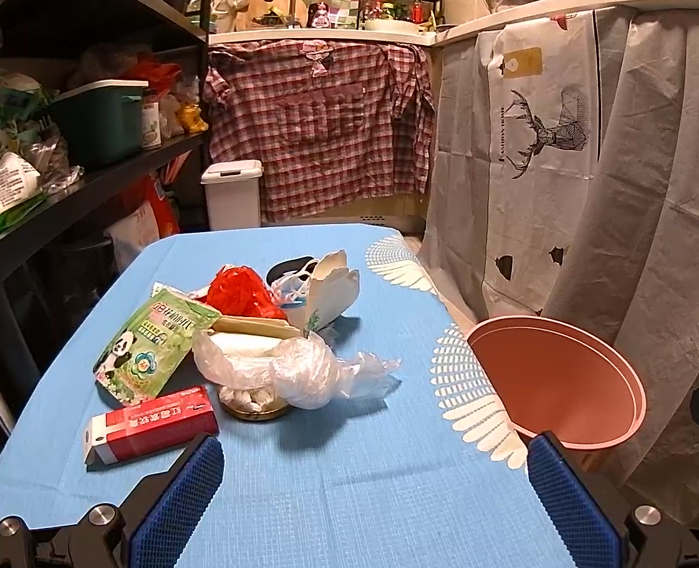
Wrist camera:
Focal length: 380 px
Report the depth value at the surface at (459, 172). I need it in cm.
106.7

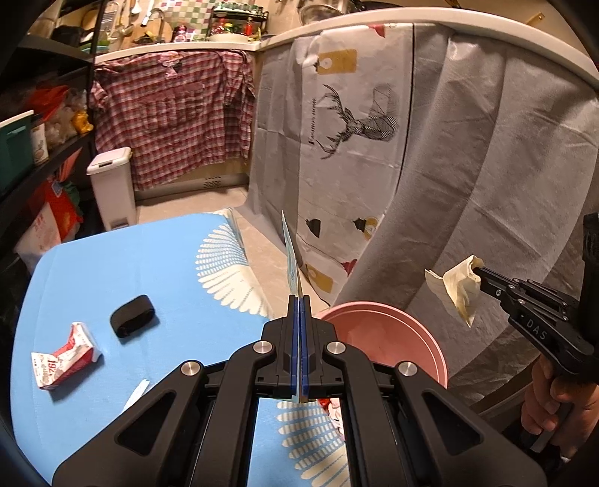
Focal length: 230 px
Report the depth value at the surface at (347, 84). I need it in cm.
39.9

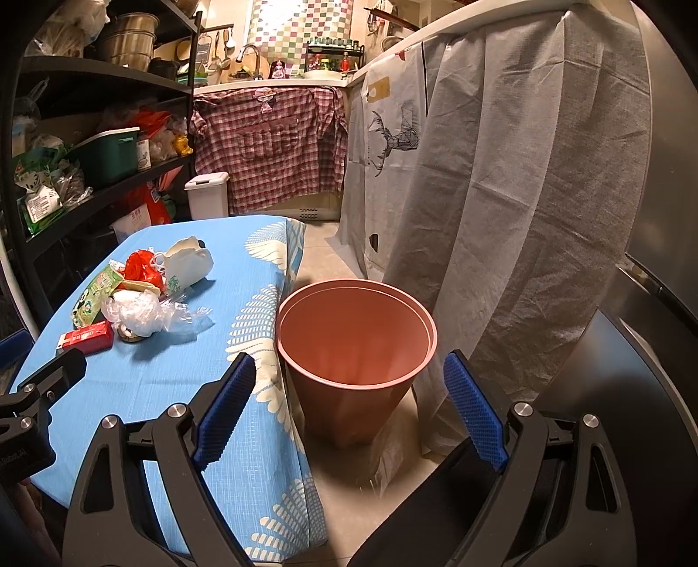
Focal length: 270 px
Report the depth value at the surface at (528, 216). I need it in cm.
25.1

